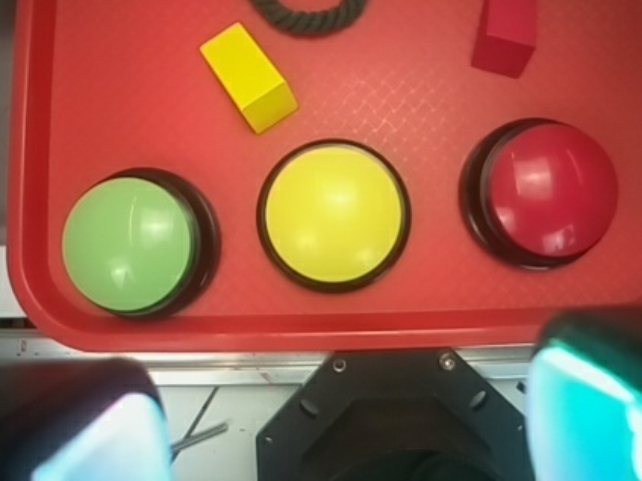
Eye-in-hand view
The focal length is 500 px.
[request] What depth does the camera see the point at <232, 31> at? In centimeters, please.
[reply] 29 cm
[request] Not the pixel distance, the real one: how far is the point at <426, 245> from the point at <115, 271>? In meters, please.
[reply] 0.17 m
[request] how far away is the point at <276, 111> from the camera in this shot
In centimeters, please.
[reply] 28 cm
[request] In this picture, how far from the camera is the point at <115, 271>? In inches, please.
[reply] 10 in
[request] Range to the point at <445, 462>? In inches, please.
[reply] 8 in
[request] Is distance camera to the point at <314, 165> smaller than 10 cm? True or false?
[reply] False
